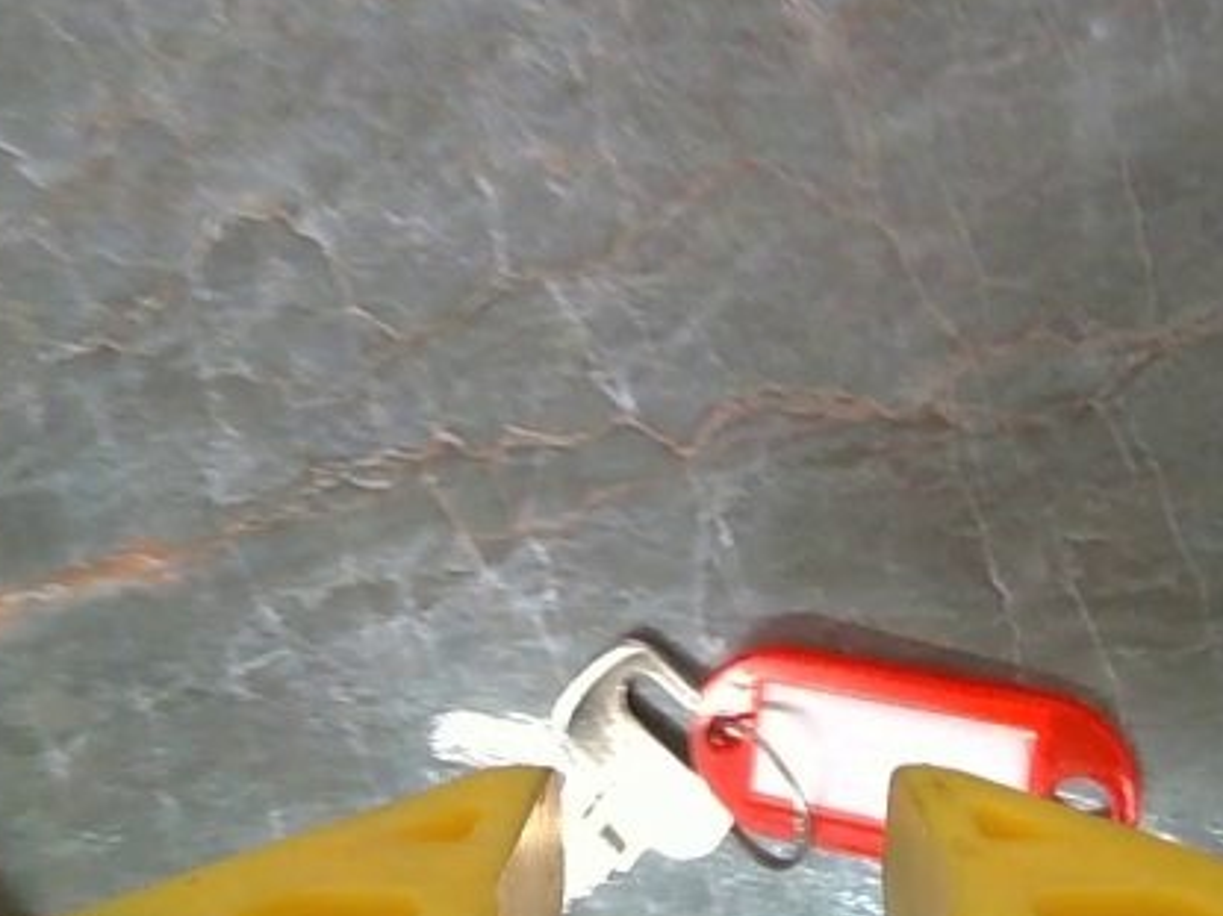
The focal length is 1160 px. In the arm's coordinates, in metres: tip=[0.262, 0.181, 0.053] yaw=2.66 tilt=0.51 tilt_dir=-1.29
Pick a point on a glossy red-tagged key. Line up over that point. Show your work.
Glossy red-tagged key: pixel (823, 720)
Going straight down, the gripper lands at: (850, 669)
Offset right in the image ≈ -0.003 m
Offset up in the image ≈ -0.006 m
Image right, in the arm's axes = (cos(yaw), sin(yaw)) = (cos(2.66), sin(2.66)) = (-0.886, 0.463)
Image up, in the arm's axes = (-sin(yaw), cos(yaw)) = (-0.463, -0.886)
Move = offset right * image right + offset up * image up = -0.003 * (-0.886, 0.463) + (-0.006) * (-0.463, -0.886) = (0.005, 0.004) m
New position = tip + move = (0.262, 0.181) + (0.005, 0.004) = (0.267, 0.185) m
Distance to move = sqrt(0.005^2 + 0.004^2) = 0.006 m
Already lined up (within 0.02 m)? 0.006 < 0.02, so yes
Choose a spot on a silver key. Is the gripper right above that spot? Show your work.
Silver key: pixel (635, 805)
Going straight down, the gripper lands at: (850, 669)
Offset right in the image ≈ -0.028 m
Offset up in the image ≈ -0.020 m
Image right, in the arm's axes = (cos(yaw), sin(yaw)) = (cos(2.66), sin(2.66)) = (-0.886, 0.463)
Image up, in the arm's axes = (-sin(yaw), cos(yaw)) = (-0.463, -0.886)
Move = offset right * image right + offset up * image up = -0.028 * (-0.886, 0.463) + (-0.020) * (-0.463, -0.886) = (0.034, 0.005) m
New position = tip + move = (0.262, 0.181) + (0.034, 0.005) = (0.296, 0.186) m
Distance to move = sqrt(0.034^2 + 0.005^2) = 0.034 m
Lined up (within 0.02 m)? 0.034 >= 0.02, so no
